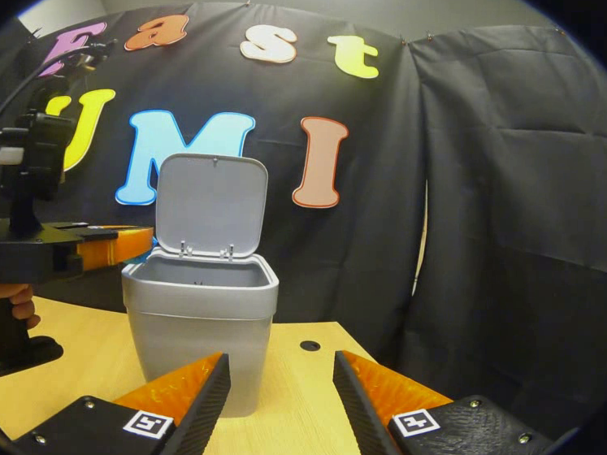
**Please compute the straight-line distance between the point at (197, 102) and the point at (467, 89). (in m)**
0.83 meters.

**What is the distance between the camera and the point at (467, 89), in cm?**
60 centimeters.

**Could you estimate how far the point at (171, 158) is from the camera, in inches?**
15 inches.

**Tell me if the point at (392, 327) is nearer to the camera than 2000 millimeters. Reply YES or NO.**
YES.

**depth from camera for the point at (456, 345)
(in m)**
0.61 meters.

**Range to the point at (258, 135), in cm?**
65 centimeters.

